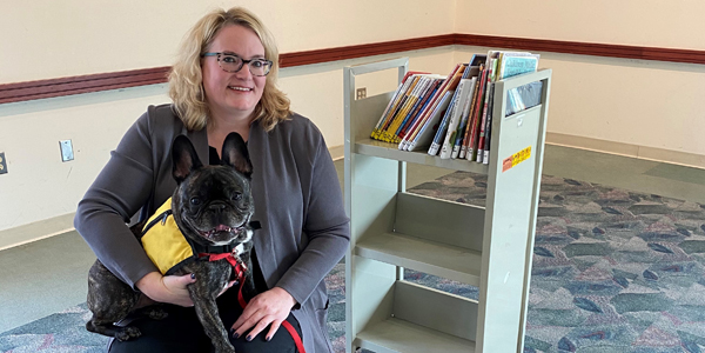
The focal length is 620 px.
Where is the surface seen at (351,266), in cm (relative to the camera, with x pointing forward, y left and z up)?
(210, 0, -31)

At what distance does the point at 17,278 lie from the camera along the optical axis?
288 centimetres

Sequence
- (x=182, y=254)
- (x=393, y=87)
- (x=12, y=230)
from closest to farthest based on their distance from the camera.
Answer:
1. (x=182, y=254)
2. (x=12, y=230)
3. (x=393, y=87)

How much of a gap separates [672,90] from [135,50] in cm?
388

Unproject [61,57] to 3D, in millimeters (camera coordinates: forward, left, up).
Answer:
(3244, 1529, 627)

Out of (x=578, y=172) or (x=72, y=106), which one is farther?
(x=578, y=172)

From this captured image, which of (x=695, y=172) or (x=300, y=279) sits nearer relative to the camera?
(x=300, y=279)

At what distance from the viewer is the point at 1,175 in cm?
317

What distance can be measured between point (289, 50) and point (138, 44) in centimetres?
117

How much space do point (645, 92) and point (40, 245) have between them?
439 centimetres

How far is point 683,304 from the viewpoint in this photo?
270 cm

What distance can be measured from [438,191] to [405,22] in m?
1.85

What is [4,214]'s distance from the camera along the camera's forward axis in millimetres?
3213

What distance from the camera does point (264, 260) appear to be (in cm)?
144

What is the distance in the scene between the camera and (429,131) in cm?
191

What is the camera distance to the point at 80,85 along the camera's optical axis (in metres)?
3.31

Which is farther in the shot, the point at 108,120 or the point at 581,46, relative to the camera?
the point at 581,46

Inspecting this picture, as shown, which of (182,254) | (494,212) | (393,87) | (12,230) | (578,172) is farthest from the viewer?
(393,87)

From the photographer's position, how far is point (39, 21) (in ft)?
10.3

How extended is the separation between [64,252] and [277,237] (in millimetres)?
2166

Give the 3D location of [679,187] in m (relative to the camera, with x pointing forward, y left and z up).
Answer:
(4.26, -2.26, -0.08)

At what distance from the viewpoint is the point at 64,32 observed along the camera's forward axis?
3.23 m

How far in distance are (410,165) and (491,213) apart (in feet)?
10.0
